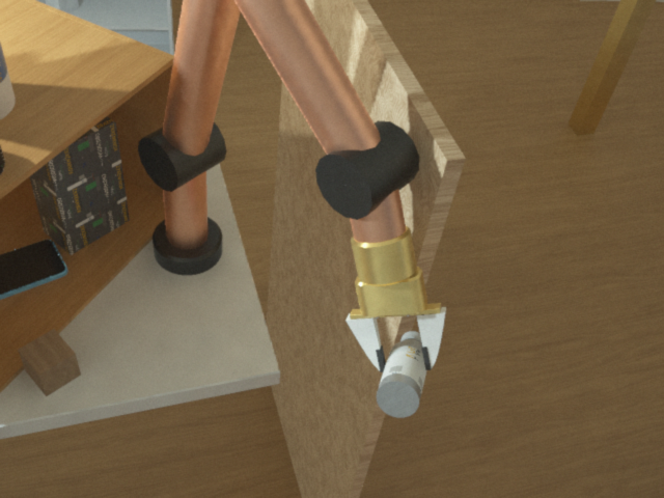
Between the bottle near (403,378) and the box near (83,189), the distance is 48.9 cm.
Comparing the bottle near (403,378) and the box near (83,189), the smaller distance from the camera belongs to the bottle.
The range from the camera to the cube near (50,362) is 84.2 cm.
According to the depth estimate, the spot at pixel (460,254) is 230.2 cm from the camera.
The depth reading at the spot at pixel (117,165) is 97.4 cm.
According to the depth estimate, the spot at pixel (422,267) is 82.6 cm from the camera.
